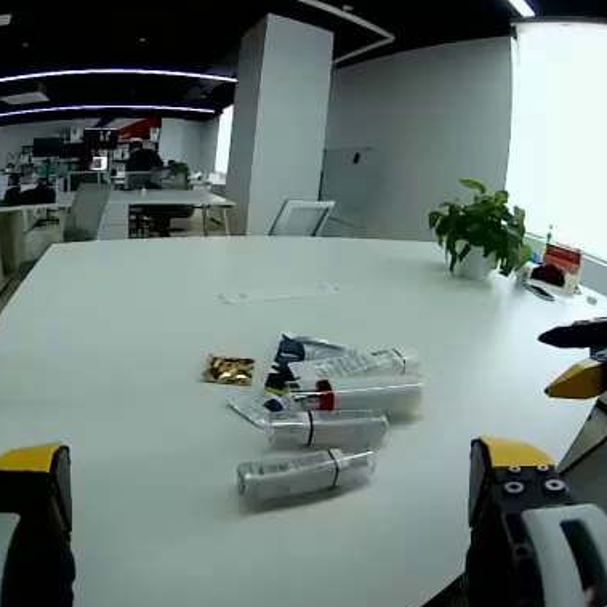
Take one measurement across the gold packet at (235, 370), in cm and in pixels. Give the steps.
Physical size ≈ 6.2 cm
Edges: (206, 367), (252, 373)
Size in the image = √((252 - 206)² + (373 - 367)²) = 46 px
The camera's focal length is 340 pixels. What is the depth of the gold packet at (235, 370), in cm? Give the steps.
Distance = focal length · physical size / size in the image = 340 · 6.2 / 46 = 45.8 cm
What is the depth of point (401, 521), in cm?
22.7
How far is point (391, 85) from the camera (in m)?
3.00
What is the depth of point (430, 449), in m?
0.31
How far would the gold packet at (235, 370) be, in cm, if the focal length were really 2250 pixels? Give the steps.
Distance = focal length · physical size / size in the image = 2250 · 6.2 / 46 = 303.3 cm
